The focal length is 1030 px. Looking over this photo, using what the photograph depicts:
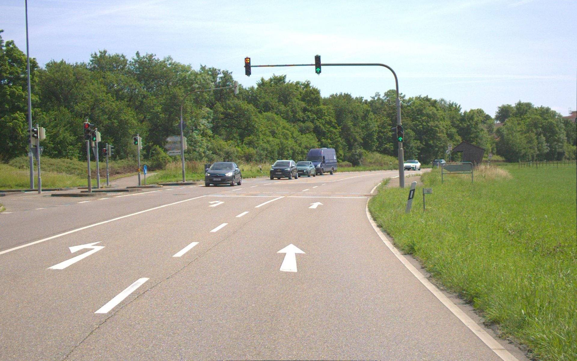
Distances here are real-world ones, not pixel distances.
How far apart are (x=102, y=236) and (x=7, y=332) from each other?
11.6m

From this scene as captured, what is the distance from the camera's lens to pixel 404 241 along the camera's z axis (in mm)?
19468

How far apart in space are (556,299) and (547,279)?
1.18 m

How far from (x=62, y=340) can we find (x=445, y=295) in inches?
201

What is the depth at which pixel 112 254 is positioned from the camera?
16.9m

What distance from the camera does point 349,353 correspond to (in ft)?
27.5

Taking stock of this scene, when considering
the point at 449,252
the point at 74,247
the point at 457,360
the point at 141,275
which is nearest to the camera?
the point at 457,360

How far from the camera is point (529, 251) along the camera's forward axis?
15695 mm

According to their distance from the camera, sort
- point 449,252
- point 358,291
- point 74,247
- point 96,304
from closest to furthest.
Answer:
point 96,304 < point 358,291 < point 449,252 < point 74,247

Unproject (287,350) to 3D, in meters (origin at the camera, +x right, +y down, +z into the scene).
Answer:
(0.01, 1.42, 8.50)

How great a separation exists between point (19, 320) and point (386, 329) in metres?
3.52

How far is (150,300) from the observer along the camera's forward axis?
11450 millimetres

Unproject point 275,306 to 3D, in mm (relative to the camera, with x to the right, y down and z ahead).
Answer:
(-123, 1374, 11001)

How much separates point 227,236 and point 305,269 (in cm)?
635

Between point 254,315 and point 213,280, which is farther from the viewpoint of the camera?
point 213,280

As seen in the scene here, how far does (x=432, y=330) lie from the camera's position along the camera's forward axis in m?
9.63

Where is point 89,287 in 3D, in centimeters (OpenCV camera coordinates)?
(-238, 132, 1245)

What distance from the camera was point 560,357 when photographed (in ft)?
25.6

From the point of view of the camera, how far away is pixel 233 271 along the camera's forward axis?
1450 cm

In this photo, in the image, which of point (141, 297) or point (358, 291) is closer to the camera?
point (141, 297)

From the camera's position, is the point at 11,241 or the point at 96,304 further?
the point at 11,241

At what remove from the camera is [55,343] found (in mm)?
8650

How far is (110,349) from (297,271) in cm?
633
